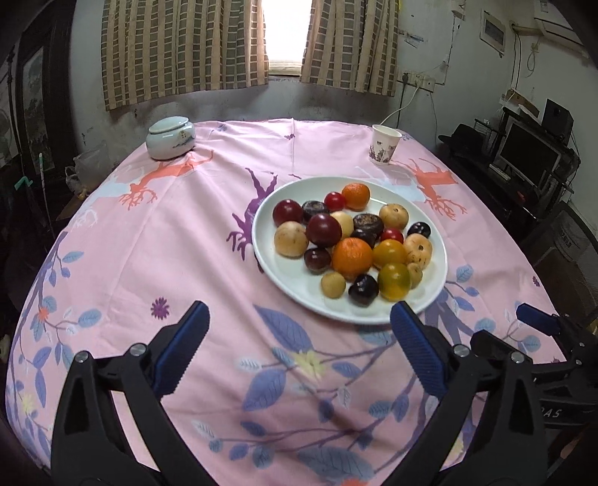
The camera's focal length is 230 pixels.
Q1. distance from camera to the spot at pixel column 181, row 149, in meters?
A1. From the lens, the spot at pixel column 181, row 149 is about 0.475 m away.

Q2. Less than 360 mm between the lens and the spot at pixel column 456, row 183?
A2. nope

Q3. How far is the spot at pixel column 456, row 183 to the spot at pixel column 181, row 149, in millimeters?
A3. From the spot at pixel column 456, row 183 to the spot at pixel column 181, row 149 it is 671 mm.

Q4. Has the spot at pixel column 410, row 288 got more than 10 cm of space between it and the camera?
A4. yep

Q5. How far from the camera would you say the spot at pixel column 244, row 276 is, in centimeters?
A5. The spot at pixel column 244, row 276 lies at roughly 25.4 cm from the camera.

